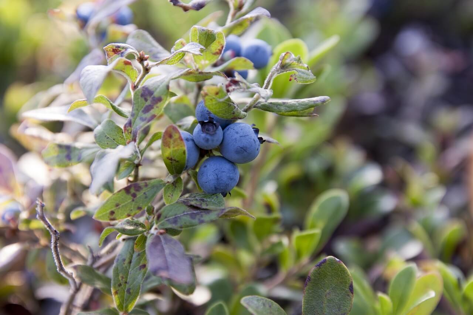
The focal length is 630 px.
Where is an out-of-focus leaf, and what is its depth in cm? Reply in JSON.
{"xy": [62, 115], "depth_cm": 16.6}
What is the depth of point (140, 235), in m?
0.14
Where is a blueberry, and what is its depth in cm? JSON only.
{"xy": [240, 143], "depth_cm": 14.0}
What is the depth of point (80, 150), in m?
0.16
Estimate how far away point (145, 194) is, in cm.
14.4
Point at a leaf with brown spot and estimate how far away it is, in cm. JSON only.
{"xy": [128, 276], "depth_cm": 14.8}
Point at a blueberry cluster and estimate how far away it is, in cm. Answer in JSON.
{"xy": [229, 148], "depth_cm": 14.1}
